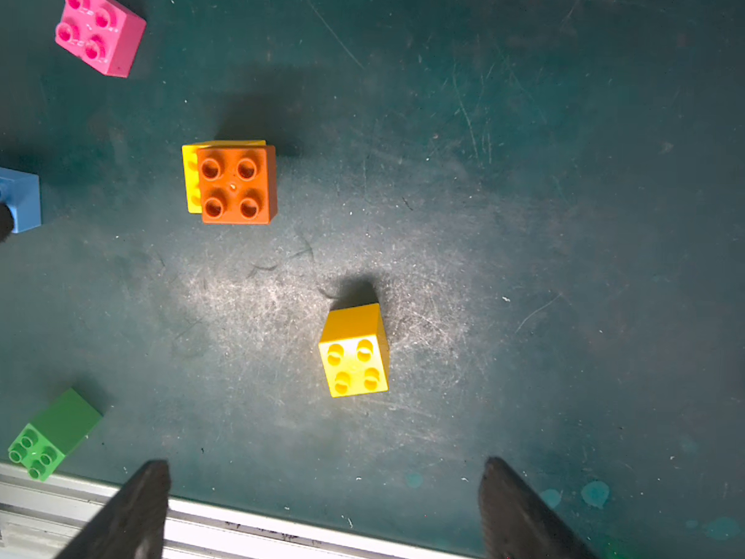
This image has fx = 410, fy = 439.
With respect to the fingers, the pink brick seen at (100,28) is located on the left.
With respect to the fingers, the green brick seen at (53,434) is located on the left.
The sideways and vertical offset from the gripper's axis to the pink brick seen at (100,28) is 11.1cm to the left and 8.9cm up.
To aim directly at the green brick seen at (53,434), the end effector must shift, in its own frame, down.
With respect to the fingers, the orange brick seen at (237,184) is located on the left.
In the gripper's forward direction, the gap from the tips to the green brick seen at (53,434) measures 13.5cm.
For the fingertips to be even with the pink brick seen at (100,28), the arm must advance 17.4cm.
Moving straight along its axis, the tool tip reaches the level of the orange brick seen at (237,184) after 11.6cm.
